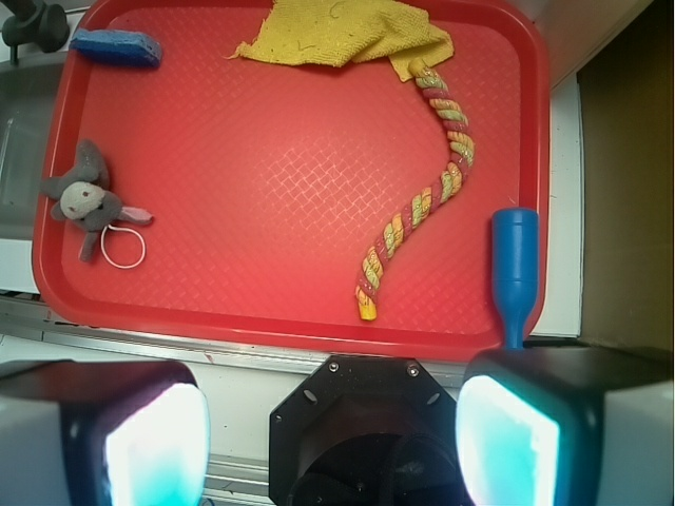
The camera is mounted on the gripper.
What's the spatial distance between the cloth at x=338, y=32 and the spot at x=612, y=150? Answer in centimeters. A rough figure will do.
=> 24 centimeters.
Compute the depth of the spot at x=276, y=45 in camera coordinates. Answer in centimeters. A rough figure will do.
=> 29 centimeters.
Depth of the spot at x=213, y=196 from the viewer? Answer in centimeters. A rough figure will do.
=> 29 centimeters.
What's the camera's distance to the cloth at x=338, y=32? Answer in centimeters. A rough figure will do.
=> 28 centimeters.
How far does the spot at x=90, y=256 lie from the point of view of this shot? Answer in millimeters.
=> 288 millimeters.
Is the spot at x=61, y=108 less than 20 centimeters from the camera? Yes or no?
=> No.
